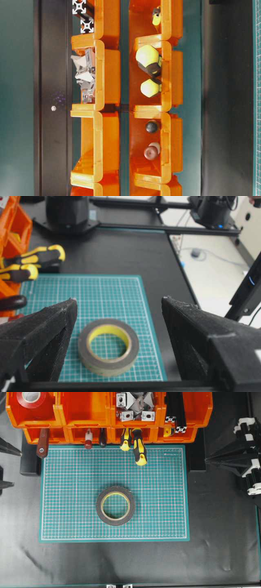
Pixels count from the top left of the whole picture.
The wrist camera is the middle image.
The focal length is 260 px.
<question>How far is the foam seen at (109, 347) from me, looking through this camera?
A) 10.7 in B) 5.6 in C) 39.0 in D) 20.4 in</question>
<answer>D</answer>
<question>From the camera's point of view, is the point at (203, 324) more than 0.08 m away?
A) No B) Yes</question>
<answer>B</answer>
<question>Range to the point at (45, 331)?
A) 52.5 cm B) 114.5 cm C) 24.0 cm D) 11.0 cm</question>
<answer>D</answer>
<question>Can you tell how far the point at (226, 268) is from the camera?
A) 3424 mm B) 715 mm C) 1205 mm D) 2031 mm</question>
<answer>D</answer>
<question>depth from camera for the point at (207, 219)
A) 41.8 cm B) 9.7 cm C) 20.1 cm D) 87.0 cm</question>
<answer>D</answer>
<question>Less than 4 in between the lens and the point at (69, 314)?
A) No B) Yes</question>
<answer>A</answer>
